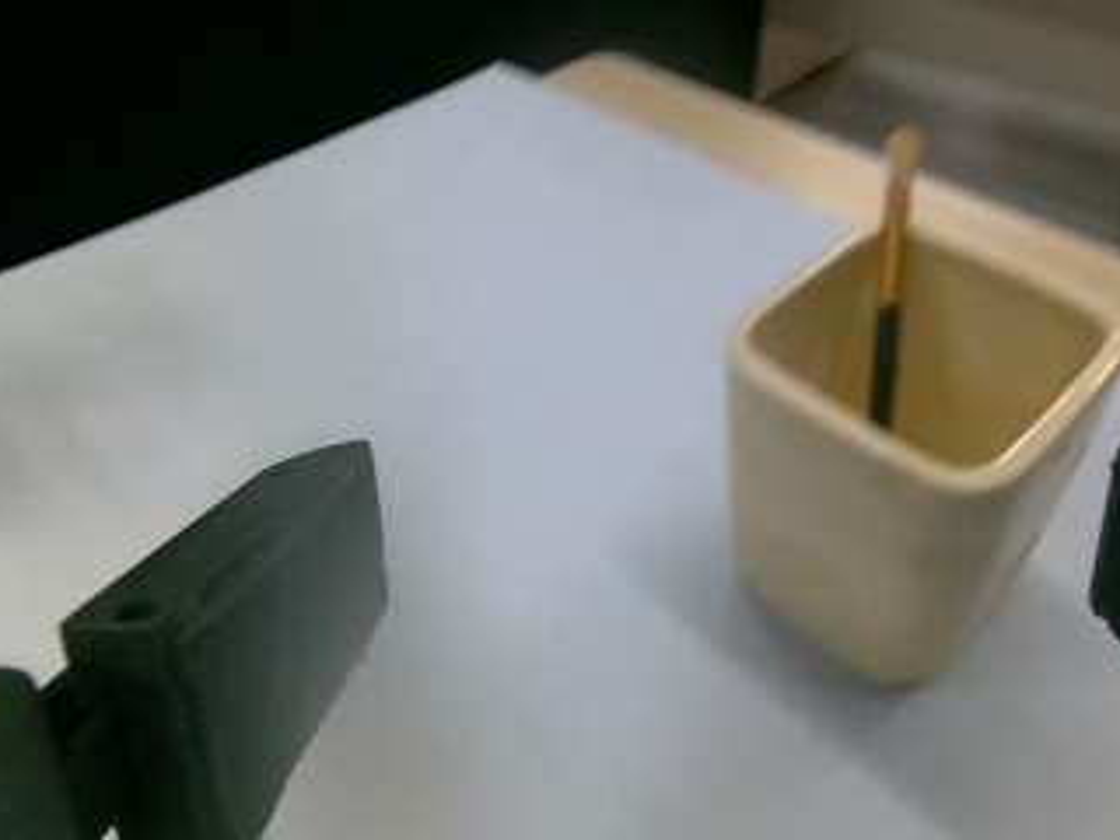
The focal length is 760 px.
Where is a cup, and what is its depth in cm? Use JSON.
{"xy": [894, 516], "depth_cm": 18.0}
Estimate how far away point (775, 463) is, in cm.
20.5
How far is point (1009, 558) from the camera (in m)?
0.211
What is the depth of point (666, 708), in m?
0.247
